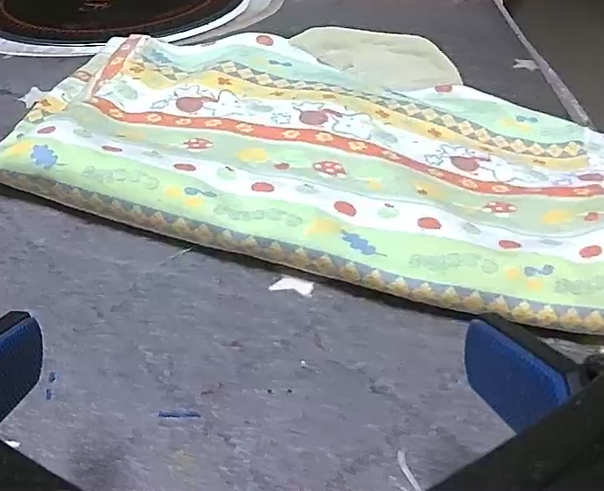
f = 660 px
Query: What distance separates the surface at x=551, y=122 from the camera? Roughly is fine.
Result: 33 cm
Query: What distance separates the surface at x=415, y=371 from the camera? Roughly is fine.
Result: 23 cm
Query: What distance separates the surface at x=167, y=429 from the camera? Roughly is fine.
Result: 21 cm
